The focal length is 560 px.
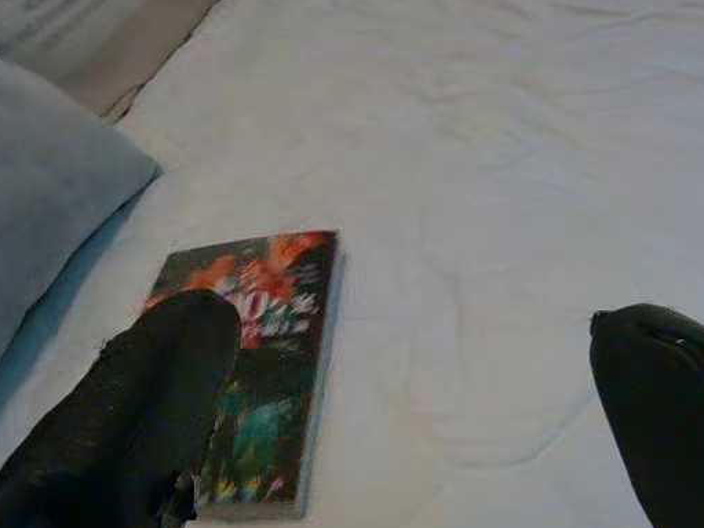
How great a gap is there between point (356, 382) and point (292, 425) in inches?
1.92

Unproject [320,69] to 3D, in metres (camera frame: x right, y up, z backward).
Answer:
(-0.040, 0.242, -0.714)

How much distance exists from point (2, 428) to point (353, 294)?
0.819ft

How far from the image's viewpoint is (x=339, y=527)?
11.15 inches

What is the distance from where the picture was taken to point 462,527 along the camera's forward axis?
0.269m

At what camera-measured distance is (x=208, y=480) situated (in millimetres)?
303

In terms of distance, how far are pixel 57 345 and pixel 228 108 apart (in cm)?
36.5

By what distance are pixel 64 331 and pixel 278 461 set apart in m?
0.231

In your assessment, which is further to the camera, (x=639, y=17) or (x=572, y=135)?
(x=639, y=17)

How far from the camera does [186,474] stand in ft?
0.249

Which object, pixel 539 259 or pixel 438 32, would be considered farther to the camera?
pixel 438 32

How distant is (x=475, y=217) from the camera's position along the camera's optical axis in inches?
17.06

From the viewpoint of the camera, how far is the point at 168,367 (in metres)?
0.073

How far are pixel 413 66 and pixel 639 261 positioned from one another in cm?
39.2

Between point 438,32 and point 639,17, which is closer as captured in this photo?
point 639,17

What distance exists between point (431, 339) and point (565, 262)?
0.109 metres

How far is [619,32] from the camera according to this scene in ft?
2.029

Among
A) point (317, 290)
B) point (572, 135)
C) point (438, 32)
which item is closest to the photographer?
point (317, 290)

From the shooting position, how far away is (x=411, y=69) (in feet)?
2.157

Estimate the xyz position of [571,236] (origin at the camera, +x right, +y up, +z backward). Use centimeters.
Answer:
(15.5, 1.9, -39.6)

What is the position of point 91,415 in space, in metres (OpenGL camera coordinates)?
(-0.029, -0.017, -0.064)

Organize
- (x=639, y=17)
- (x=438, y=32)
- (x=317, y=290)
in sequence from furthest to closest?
(x=438, y=32) > (x=639, y=17) > (x=317, y=290)

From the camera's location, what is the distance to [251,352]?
0.358 metres
